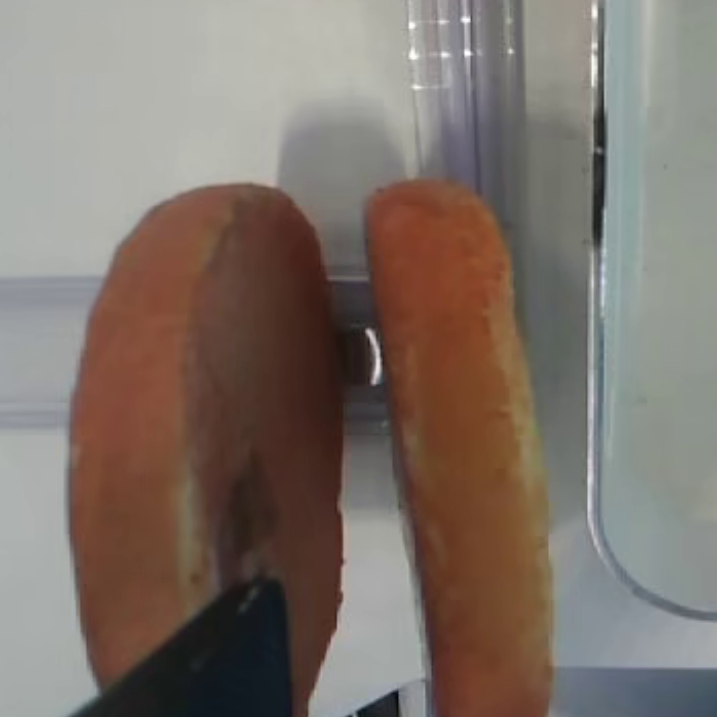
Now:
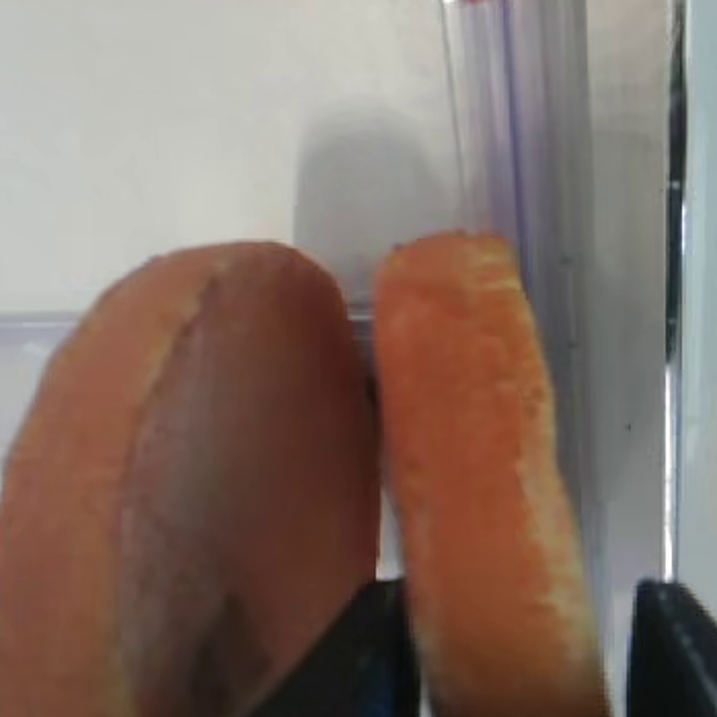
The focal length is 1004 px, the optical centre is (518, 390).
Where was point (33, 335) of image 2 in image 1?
[28, 298]
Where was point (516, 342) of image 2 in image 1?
[486, 236]
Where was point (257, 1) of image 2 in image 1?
[256, 8]
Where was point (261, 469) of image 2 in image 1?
[270, 362]
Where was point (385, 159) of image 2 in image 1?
[356, 142]
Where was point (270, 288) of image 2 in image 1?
[277, 221]
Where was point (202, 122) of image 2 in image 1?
[202, 108]
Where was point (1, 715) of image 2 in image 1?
[86, 508]
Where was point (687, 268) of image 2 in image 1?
[603, 237]
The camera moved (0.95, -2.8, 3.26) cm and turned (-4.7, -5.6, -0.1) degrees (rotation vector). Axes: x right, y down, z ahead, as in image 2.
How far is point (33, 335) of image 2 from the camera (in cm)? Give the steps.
In image 1: (28, 298)
Lens distortion: small
Corrected for the turn = (28, 298) rotated by (4.7, 5.6, 0.1) degrees = (140, 219)
Parallax in y = 219 - 335 = -116 px
Pixels from centre = 219 - 390 = -171 px
Depth = (focal length · move down - pixels from centre · move ahead) / parallax = (1004 · (-2.8) - (-171) · 3.26) / (-116) = (-2811.2 - (-557.46)) / (-116) = -2253.74 / (-116) = 19.4 cm
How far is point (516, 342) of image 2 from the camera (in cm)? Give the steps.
In image 1: (486, 236)
Lens distortion: small
Corrected for the turn = (486, 236) rotated by (4.7, 5.6, 0.1) degrees = (585, 150)
Parallax in y = 150 - 342 = -192 px
Pixels from centre = 150 - 390 = -240 px
Depth = (focal length · move down - pixels from centre · move ahead) / parallax = (1004 · (-2.8) - (-240) · 3.26) / (-192) = (-2811.2 - (-782.4)) / (-192) = -2028.8 / (-192) = 10.6 cm
